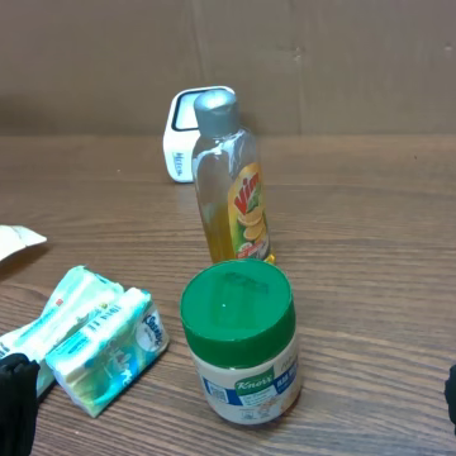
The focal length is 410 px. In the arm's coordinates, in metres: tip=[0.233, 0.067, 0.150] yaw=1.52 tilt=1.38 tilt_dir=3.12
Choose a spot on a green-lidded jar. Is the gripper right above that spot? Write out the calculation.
Green-lidded jar: pixel (241, 341)
Spot straight below the gripper: below the picture
Error right in the picture ≈ -0.017 m
Error up in the picture ≈ 0.079 m
Picture right, in the arm's axes = (cos(yaw), sin(yaw)) = (cos(1.52), sin(1.52)) = (0.051, 0.999)
Picture up, in the arm's axes = (-sin(yaw), cos(yaw)) = (-0.999, 0.051)
Move = error right × picture right + error up × picture up = -0.017 × (0.051, 0.999) + 0.079 × (-0.999, 0.051) = (-0.080, -0.013) m
New position = tip + move = (0.233, 0.067) + (-0.080, -0.013) = (0.153, 0.054) m
Distance to move = √((-0.080)² + (-0.013)²) = 0.081 m
Lined up (within 0.02 m)? 0.081 ≥ 0.02, so no
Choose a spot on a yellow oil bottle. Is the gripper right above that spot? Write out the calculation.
Yellow oil bottle: pixel (232, 179)
Spot straight below the gripper: below the picture
Error right in the picture ≈ -0.024 m
Error up in the picture ≈ 0.208 m
Picture right, in the arm's axes = (cos(yaw), sin(yaw)) = (cos(1.52), sin(1.52)) = (0.051, 0.999)
Picture up, in the arm's axes = (-sin(yaw), cos(yaw)) = (-0.999, 0.051)
Move = error right × picture right + error up × picture up = -0.024 × (0.051, 0.999) + 0.208 × (-0.999, 0.051) = (-0.209, -0.013) m
New position = tip + move = (0.233, 0.067) + (-0.209, -0.013) = (0.024, 0.054) m
Distance to move = √((-0.209)² + (-0.013)²) = 0.209 m
Lined up (within 0.02 m)? 0.209 ≥ 0.02, so no
